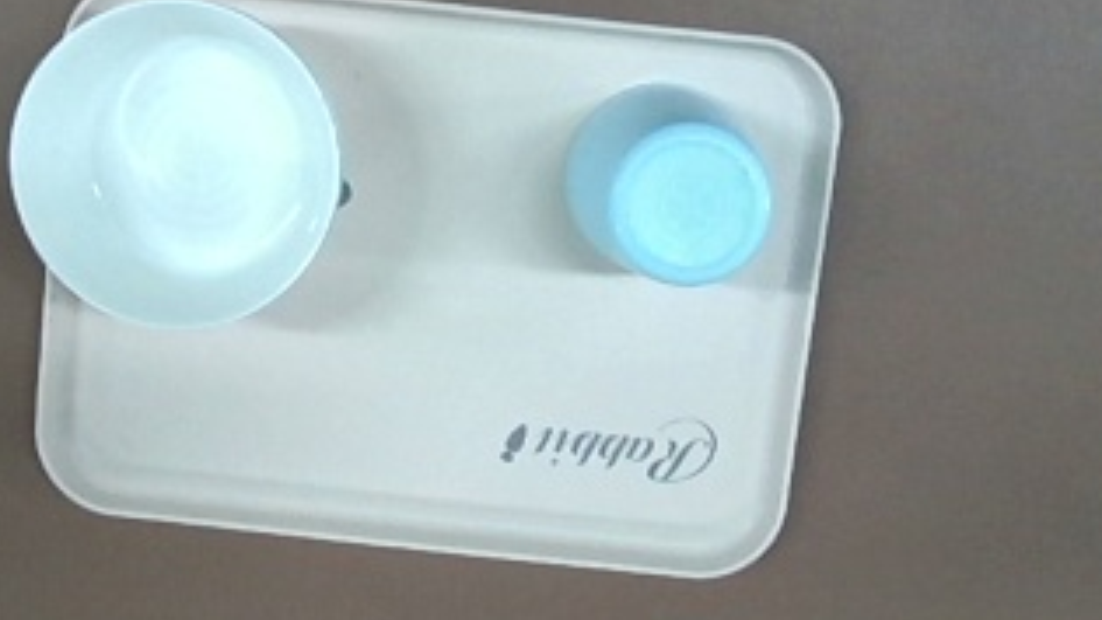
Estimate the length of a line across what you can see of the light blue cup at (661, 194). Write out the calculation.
Actual span ≈ 6.2 cm
Edge pixels: (603, 253), (734, 122)
Span in the image = √((734 − 603)² + (253 − 122)²) = 185 px
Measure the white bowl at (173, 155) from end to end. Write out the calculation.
Actual span ≈ 12.1 cm
Edge pixels: (174, 1), (174, 327)
Span in the image = 327 − 1 = 326 px
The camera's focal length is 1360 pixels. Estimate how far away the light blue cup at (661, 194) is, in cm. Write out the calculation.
Distance = focal length × actual span ÷ span in the image = 1360 × 6.2 ÷ 185 = 45.6 cm
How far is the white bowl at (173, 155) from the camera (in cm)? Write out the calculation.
Distance = focal length × actual span ÷ span in the image = 1360 × 12.1 ÷ 326 = 50.5 cm
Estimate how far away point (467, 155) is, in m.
0.539
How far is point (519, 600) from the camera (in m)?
0.563
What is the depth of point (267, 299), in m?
0.508
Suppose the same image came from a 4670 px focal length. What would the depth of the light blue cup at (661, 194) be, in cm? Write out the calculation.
Distance = focal length × actual span ÷ span in the image = 4670 × 6.2 ÷ 185 = 156.5 cm
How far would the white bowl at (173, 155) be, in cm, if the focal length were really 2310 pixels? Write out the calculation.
Distance = focal length × actual span ÷ span in the image = 2310 × 12.1 ÷ 326 = 85.7 cm
